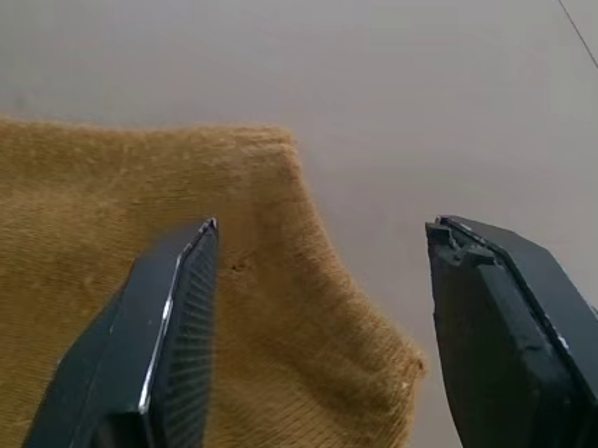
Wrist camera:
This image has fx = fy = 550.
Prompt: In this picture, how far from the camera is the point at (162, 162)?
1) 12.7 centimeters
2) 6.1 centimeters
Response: 1

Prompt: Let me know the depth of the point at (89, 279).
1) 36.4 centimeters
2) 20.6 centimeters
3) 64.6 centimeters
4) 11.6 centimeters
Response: 4

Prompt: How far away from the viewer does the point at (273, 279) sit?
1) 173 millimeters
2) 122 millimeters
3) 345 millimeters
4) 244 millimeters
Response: 2

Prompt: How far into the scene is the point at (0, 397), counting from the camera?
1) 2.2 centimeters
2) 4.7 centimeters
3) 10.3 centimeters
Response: 3

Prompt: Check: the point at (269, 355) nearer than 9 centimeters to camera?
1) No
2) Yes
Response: 1

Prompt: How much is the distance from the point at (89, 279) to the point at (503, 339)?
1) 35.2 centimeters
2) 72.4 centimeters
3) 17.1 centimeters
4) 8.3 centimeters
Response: 4

